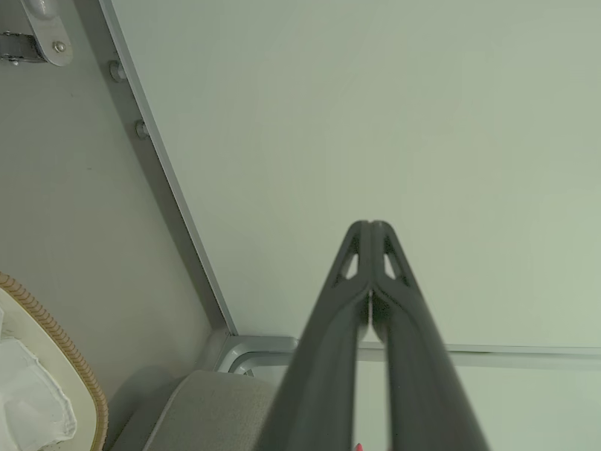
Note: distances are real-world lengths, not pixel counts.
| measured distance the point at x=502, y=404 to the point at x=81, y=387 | 91.9 cm. |
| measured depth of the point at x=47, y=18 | 47.5 cm. |
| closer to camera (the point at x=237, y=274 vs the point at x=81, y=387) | The point at x=81, y=387. |
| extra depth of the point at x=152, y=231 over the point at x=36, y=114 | 23.1 cm. |
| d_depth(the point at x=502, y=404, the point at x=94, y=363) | 22.7 cm. |
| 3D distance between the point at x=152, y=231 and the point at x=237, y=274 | 19.6 cm. |
